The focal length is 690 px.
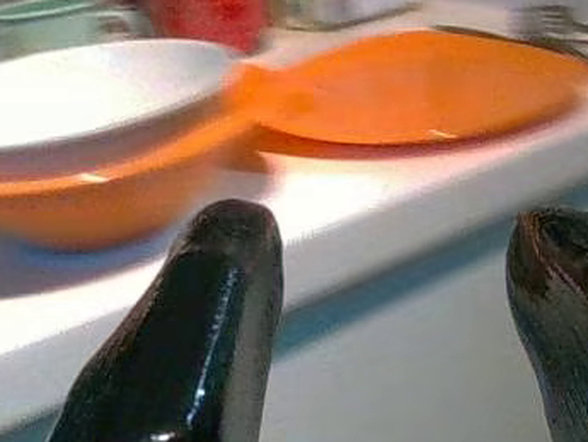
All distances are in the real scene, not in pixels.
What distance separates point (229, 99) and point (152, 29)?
1.098ft

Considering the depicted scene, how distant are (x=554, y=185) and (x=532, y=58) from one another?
0.107 meters

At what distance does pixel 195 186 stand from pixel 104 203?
0.046m

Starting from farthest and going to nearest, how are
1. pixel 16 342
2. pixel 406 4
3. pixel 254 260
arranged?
pixel 406 4 → pixel 16 342 → pixel 254 260

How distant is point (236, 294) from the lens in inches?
2.93

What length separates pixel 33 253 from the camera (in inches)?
12.54

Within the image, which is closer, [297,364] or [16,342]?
[16,342]

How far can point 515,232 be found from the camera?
98 mm

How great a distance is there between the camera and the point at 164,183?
28.4cm

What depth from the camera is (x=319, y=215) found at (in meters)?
0.315

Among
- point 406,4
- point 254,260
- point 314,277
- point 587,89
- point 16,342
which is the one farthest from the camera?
point 406,4

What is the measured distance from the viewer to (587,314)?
0.073 metres

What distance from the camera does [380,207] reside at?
0.325 meters

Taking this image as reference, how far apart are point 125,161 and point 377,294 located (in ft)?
0.519

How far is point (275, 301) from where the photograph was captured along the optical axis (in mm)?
98

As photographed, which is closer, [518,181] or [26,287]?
[26,287]

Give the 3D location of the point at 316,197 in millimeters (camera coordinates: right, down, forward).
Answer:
(11, -12, 330)

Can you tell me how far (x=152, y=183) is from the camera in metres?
0.279

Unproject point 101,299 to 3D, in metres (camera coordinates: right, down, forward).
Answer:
(-0.075, 0.030, 0.278)

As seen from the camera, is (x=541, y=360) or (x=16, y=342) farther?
(x=16, y=342)

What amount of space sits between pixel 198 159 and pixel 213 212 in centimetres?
19.7

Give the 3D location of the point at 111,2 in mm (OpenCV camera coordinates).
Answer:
(-170, -205, 644)

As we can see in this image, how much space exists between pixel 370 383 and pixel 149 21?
0.386 meters
